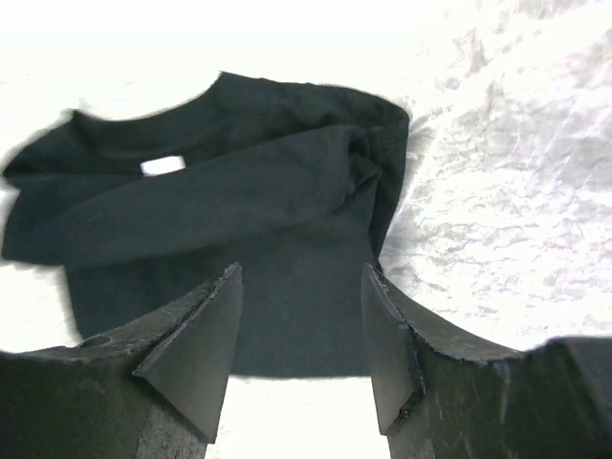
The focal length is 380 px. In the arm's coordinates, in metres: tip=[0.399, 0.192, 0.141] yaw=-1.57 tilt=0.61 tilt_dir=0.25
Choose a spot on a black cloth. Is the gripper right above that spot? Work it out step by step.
Black cloth: at (288, 186)
Spot straight below the gripper: (327, 223)
Error right in the picture ≈ -0.022 m
Error up in the picture ≈ 0.022 m
Picture right, in the arm's axes = (cos(yaw), sin(yaw)) = (cos(-1.57), sin(-1.57)) = (0.001, -1.000)
Picture up, in the arm's axes = (-sin(yaw), cos(yaw)) = (1.000, 0.001)
Move = error right · picture right + error up · picture up = -0.022 · (0.001, -1.000) + 0.022 · (1.000, 0.001) = (0.022, 0.022) m
New position = tip + move = (0.399, 0.192) + (0.022, 0.022) = (0.421, 0.214) m
Distance to move = √(0.022² + 0.022²) = 0.031 m
Lined up (within 0.02 m)? 0.031 ≥ 0.02, so no
